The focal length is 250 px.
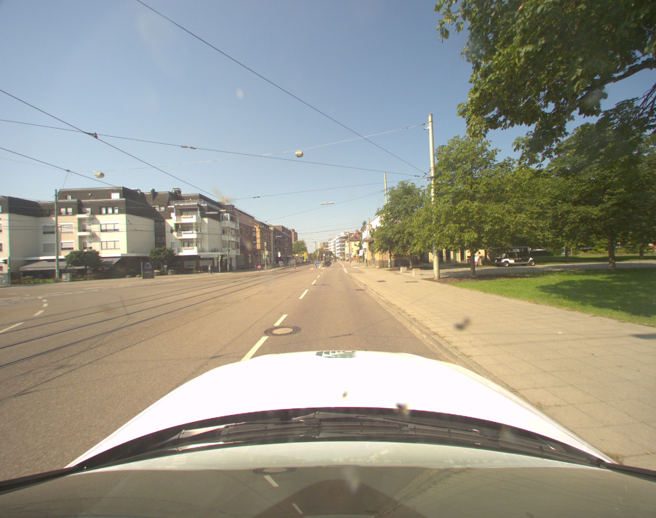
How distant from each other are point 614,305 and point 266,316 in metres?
8.50

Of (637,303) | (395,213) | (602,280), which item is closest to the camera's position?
(637,303)

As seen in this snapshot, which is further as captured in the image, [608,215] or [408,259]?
[408,259]

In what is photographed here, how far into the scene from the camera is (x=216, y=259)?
47826 mm

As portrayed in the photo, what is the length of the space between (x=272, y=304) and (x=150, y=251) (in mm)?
40798

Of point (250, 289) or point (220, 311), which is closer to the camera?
point (220, 311)

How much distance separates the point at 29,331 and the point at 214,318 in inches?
185

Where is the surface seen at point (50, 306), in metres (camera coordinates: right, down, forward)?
(-12.76, 2.20, 11.10)

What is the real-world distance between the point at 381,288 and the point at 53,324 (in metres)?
11.6

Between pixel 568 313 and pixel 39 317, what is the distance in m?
15.9

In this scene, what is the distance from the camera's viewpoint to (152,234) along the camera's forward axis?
147 ft

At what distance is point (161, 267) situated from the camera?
1771 inches

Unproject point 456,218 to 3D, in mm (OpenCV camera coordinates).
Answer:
(6454, -2025, 12808)

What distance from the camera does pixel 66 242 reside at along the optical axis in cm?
3857

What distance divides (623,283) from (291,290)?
13331mm

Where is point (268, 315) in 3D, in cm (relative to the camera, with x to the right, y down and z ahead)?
(-185, 165, 704)

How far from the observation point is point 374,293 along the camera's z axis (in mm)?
10552

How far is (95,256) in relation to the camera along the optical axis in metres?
35.3

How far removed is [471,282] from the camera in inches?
474

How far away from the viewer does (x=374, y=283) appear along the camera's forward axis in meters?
14.7

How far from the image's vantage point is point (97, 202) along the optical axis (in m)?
39.1

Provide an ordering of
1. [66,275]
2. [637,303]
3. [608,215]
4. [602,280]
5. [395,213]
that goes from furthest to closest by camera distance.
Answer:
[66,275]
[395,213]
[608,215]
[602,280]
[637,303]

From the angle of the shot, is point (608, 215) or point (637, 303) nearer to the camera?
point (637, 303)
